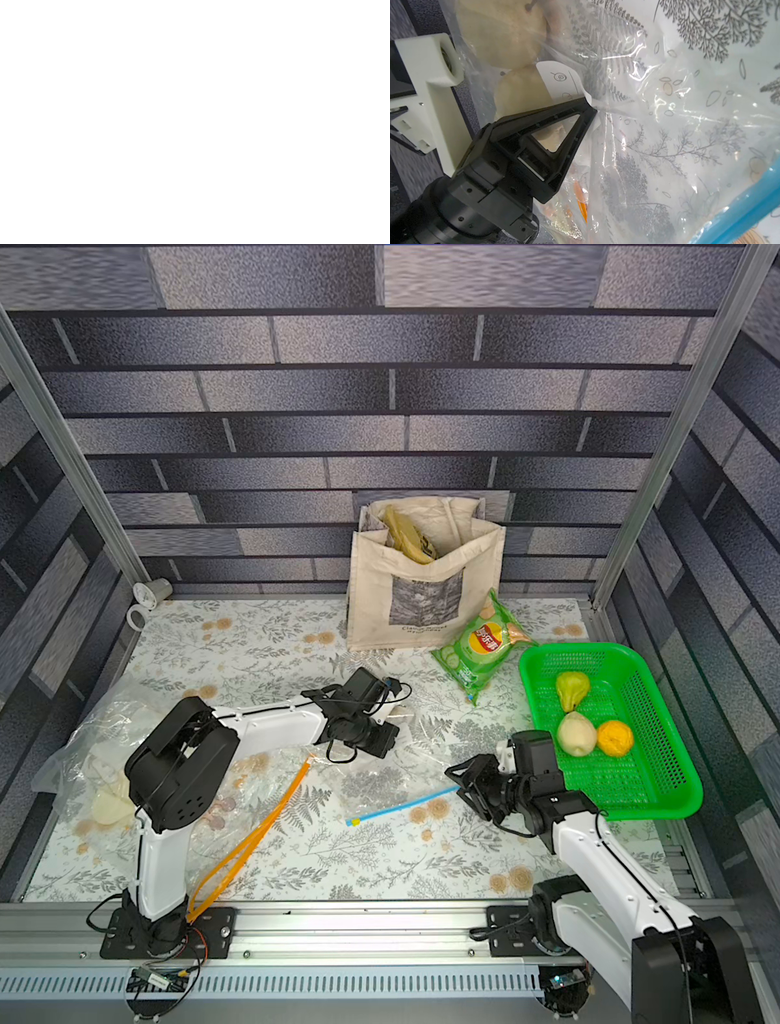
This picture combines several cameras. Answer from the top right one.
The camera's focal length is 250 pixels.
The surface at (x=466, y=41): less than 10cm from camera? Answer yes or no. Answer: No.
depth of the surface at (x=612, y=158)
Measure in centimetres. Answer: 23.9cm.
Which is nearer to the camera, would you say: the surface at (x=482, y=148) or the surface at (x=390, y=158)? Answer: The surface at (x=482, y=148).
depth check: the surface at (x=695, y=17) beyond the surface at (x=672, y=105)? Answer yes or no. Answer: No.
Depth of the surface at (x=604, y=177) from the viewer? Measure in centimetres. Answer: 27.3cm.
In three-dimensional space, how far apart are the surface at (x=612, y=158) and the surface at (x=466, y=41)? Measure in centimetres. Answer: 15.8cm.
